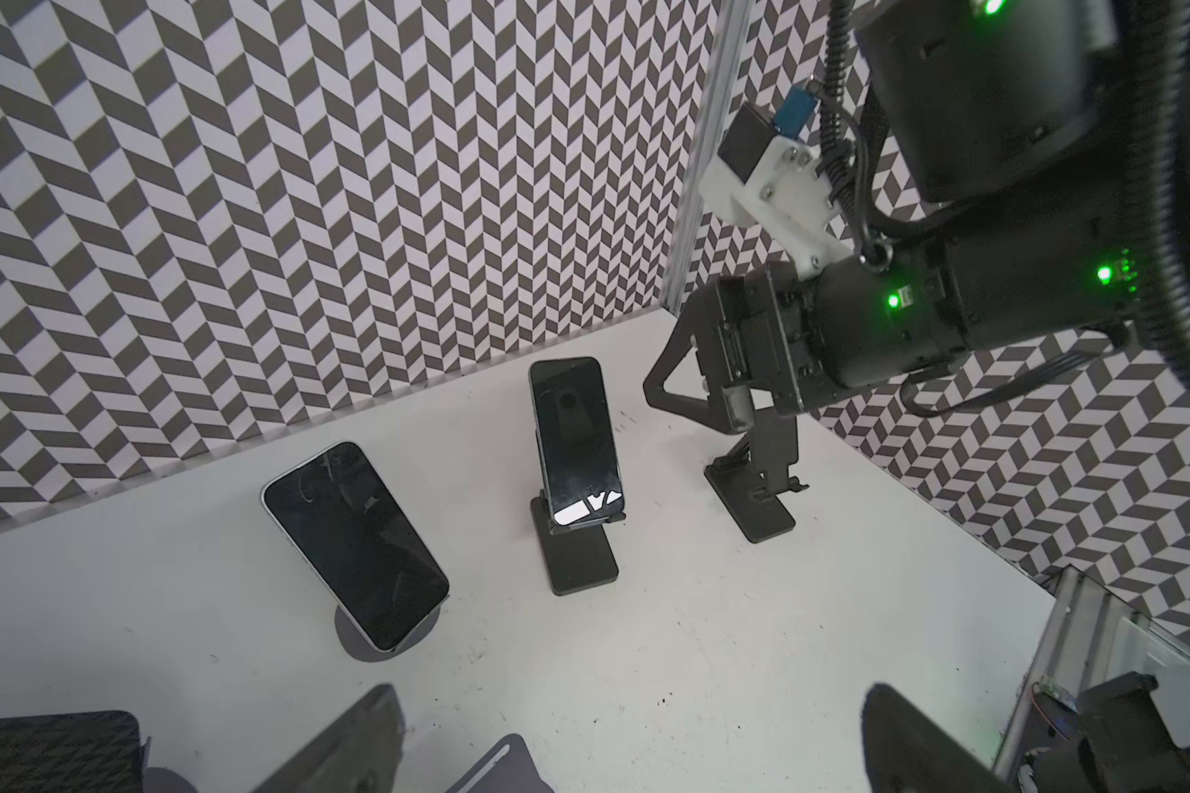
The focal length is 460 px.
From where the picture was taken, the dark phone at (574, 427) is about 43.9 cm away.
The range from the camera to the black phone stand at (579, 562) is 47.6 cm.
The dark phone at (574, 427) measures 7.2 cm across.
